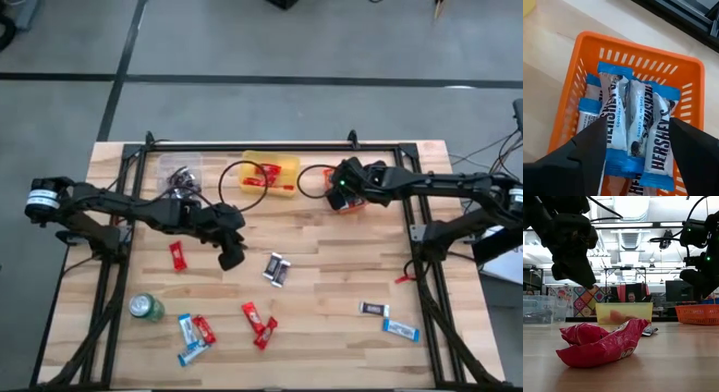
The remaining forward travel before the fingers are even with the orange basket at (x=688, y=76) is 69 mm.
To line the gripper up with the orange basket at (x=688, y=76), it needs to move 49 mm to the right.
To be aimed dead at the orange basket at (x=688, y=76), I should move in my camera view up.
